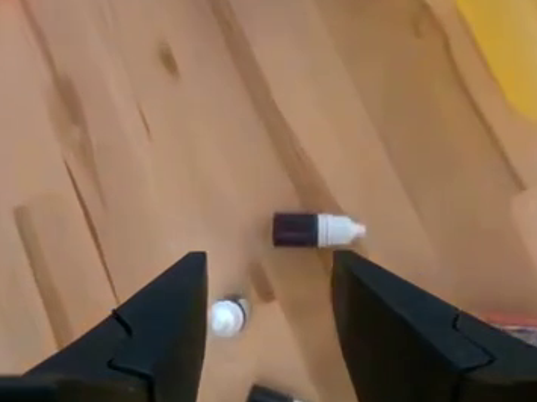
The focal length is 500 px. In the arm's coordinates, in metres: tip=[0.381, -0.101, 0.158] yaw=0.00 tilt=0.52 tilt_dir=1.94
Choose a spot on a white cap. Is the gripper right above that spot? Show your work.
White cap: pixel (338, 228)
Going straight down, the gripper lands at: (315, 266)
Gap right in the picture ≈ 0.012 m
Gap up in the picture ≈ 0.020 m
Picture right, in the arm's axes = (cos(yaw), sin(yaw)) = (cos(0.00), sin(0.00)) = (1.000, 0.000)
Picture up, in the arm's axes = (-sin(yaw), cos(yaw)) = (0.000, 1.000)
Move = gap right · picture right + gap up · picture up = 0.012 · (1.000, 0.000) + 0.020 · (0.000, 1.000) = (0.012, 0.020) m
New position = tip + move = (0.381, -0.101) + (0.012, 0.020) = (0.393, -0.081) m
Distance to move = √(0.012² + 0.020²) = 0.023 m
Lined up (within 0.02 m)? 0.023 ≥ 0.02, so no
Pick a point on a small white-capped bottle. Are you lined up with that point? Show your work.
Small white-capped bottle: pixel (230, 309)
Going straight down, the gripper lands at: (315, 266)
Gap right in the picture ≈ -0.041 m
Gap up in the picture ≈ -0.021 m
Picture right, in the arm's axes = (cos(yaw), sin(yaw)) = (cos(0.00), sin(0.00)) = (1.000, 0.000)
Picture up, in the arm's axes = (-sin(yaw), cos(yaw)) = (0.000, 1.000)
Move = gap right · picture right + gap up · picture up = -0.041 · (1.000, 0.000) + (-0.021) · (0.000, 1.000) = (-0.041, -0.021) m
New position = tip + move = (0.381, -0.101) + (-0.041, -0.021) = (0.340, -0.122) m
Distance to move = √((-0.041)² + (-0.021)²) = 0.046 m
Lined up (within 0.02 m)? 0.046 ≥ 0.02, so no
